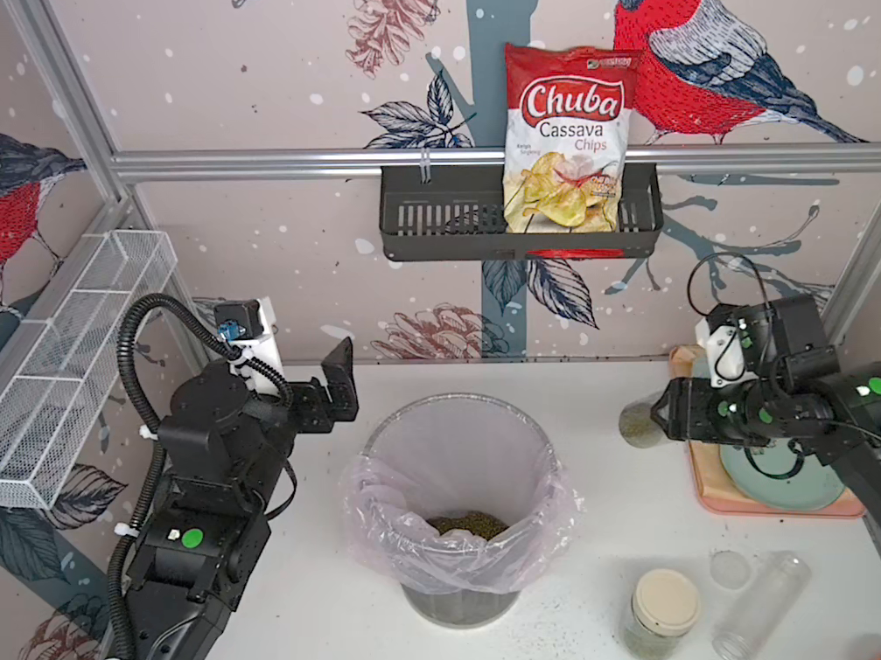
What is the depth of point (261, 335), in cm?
56.1
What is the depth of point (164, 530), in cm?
48.3
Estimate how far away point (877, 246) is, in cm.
106.7
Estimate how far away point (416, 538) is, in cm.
68.8
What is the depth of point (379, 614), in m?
0.916
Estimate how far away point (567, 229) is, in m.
0.895
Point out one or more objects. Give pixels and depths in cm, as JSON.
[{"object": "tall clear bean jar", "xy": [732, 644], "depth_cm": 85.0}, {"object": "beige lidded bean jar", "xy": [666, 603], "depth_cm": 77.1}, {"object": "mesh waste bin", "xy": [468, 607], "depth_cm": 85.0}, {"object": "mung beans in bin", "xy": [477, 523], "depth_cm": 99.7}, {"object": "red Chuba chips bag", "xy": [562, 170], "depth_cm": 89.0}]
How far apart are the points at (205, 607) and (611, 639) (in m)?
0.605
